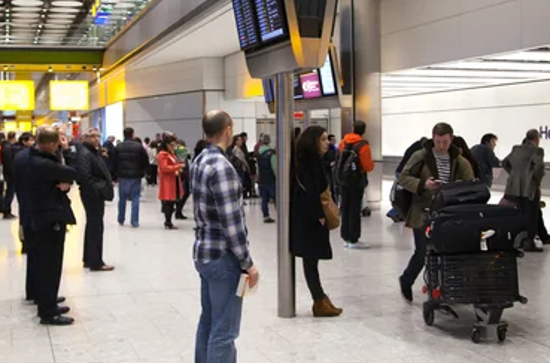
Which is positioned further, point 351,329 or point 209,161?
point 351,329

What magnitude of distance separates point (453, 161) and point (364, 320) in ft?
5.30

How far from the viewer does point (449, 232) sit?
5.88m

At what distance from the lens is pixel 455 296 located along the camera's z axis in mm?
5906

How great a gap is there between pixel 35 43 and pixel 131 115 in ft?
23.9

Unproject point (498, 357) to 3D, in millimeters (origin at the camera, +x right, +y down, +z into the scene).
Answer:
(1542, 1216, 5455)

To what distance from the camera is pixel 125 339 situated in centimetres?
592

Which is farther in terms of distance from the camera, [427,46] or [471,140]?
[471,140]

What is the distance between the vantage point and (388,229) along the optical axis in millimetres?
12881

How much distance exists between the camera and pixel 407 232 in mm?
12322

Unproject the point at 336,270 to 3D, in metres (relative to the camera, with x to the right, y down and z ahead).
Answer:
(0.70, 1.01, 8.98)

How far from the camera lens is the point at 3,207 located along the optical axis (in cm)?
1571

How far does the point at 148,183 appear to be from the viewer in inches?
1019

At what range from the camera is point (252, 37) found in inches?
264

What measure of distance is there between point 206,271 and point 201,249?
0.12 meters

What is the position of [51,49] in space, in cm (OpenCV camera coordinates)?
(-1057, -623, 3617)

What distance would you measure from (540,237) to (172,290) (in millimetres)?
5928

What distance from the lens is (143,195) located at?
21714 millimetres

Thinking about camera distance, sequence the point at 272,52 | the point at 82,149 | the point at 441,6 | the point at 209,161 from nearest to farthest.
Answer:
the point at 209,161 < the point at 272,52 < the point at 82,149 < the point at 441,6

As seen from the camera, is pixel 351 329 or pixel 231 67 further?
pixel 231 67

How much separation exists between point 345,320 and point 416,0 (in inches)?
401

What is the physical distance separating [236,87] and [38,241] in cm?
1941

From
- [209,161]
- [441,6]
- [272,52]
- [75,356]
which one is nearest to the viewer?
[209,161]
